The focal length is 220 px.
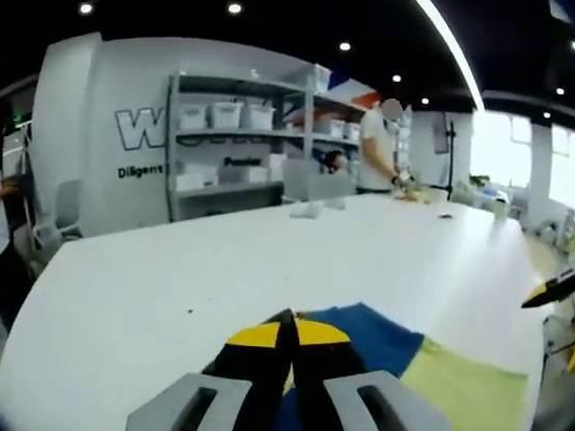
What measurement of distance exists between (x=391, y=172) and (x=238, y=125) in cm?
144.9

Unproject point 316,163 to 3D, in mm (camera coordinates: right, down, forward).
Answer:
(295, -538, 2234)

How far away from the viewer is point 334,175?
154.7 cm

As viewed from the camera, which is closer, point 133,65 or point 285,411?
point 285,411

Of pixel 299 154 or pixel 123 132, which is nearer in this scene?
pixel 123 132

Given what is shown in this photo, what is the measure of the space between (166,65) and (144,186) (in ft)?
4.71

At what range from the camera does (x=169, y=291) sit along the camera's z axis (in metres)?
0.41

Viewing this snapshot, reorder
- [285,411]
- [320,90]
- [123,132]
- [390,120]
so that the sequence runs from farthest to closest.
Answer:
1. [320,90]
2. [123,132]
3. [390,120]
4. [285,411]

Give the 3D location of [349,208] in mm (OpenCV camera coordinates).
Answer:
(329, -39, 1146)

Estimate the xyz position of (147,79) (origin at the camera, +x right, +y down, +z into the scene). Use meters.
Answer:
(-1.558, -1.532, 1.774)

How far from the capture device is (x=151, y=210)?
2161 millimetres

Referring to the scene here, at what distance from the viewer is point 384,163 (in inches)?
61.64

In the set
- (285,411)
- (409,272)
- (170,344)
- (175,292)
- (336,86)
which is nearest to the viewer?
(285,411)

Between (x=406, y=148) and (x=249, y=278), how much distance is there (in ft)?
15.94

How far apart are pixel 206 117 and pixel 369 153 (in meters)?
1.55

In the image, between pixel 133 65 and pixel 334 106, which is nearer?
pixel 133 65

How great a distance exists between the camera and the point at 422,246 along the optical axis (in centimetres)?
64.4

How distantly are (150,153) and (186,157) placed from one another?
1.408 feet

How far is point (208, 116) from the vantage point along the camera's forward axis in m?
1.91

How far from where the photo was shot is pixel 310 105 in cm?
232.9

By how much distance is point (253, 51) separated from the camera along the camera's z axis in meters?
2.44

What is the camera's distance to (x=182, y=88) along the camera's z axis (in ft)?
6.23

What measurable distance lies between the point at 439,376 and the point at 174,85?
2.21 meters
